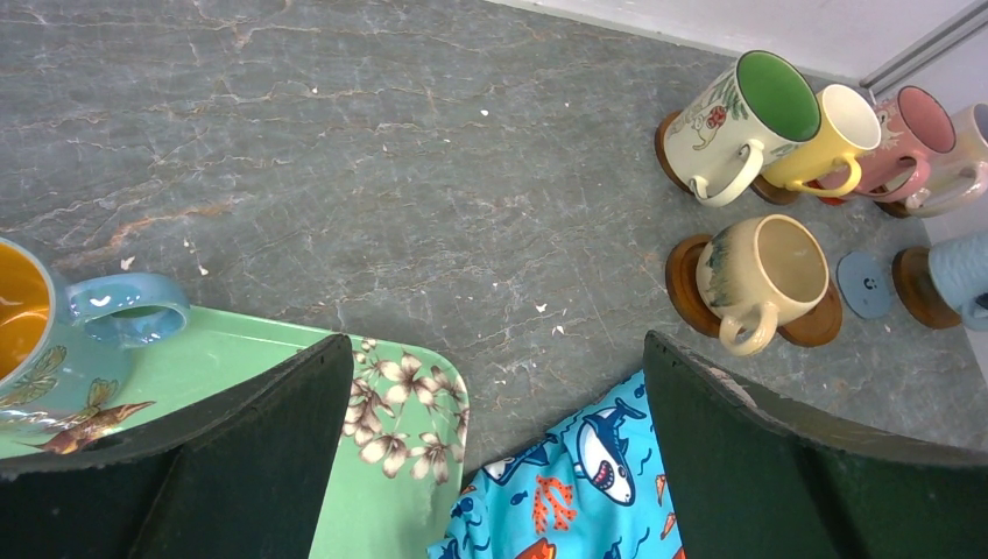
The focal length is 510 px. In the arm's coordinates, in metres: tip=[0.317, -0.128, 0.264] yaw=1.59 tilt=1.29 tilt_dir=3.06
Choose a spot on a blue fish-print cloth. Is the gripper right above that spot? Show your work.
Blue fish-print cloth: pixel (571, 500)
Spot straight below the gripper: (388, 429)
Offset right in the image ≈ 0.135 m
Offset up in the image ≈ -0.050 m
Image right, in the arm's axes = (cos(yaw), sin(yaw)) = (cos(1.59), sin(1.59)) = (-0.019, 1.000)
Image up, in the arm's axes = (-sin(yaw), cos(yaw)) = (-1.000, -0.019)
Move = offset right × image right + offset up × image up = 0.135 × (-0.019, 1.000) + (-0.050) × (-1.000, -0.019) = (0.047, 0.136) m
Target = tip + move = (0.317, -0.128) + (0.047, 0.136) = (0.364, 0.008) m
Length of the move = √(0.047² + 0.136²) = 0.144 m
Lined up (within 0.02 m)? 0.144 ≥ 0.02, so no
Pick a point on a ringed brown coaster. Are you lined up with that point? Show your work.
Ringed brown coaster: pixel (701, 319)
Spot straight below the gripper: (388, 429)
Offset right in the image ≈ 0.290 m
Offset up in the image ≈ 0.108 m
Image right, in the arm's axes = (cos(yaw), sin(yaw)) = (cos(1.59), sin(1.59)) = (-0.019, 1.000)
Image up, in the arm's axes = (-sin(yaw), cos(yaw)) = (-1.000, -0.019)
Move = offset right × image right + offset up × image up = 0.290 × (-0.019, 1.000) + 0.108 × (-1.000, -0.019) = (-0.114, 0.288) m
Target = tip + move = (0.317, -0.128) + (-0.114, 0.288) = (0.203, 0.160) m
Length of the move = √((-0.114)² + 0.288²) = 0.310 m
Lined up (within 0.02 m)? 0.310 ≥ 0.02, so no
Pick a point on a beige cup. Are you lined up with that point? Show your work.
Beige cup: pixel (763, 276)
Spot straight below the gripper: (388, 429)
Offset right in the image ≈ 0.287 m
Offset up in the image ≈ 0.120 m
Image right, in the arm's axes = (cos(yaw), sin(yaw)) = (cos(1.59), sin(1.59)) = (-0.019, 1.000)
Image up, in the arm's axes = (-sin(yaw), cos(yaw)) = (-1.000, -0.019)
Move = offset right × image right + offset up × image up = 0.287 × (-0.019, 1.000) + 0.120 × (-1.000, -0.019) = (-0.125, 0.285) m
Target = tip + move = (0.317, -0.128) + (-0.125, 0.285) = (0.192, 0.157) m
Length of the move = √((-0.125)² + 0.285²) = 0.311 m
Lined up (within 0.02 m)? 0.311 ≥ 0.02, so no
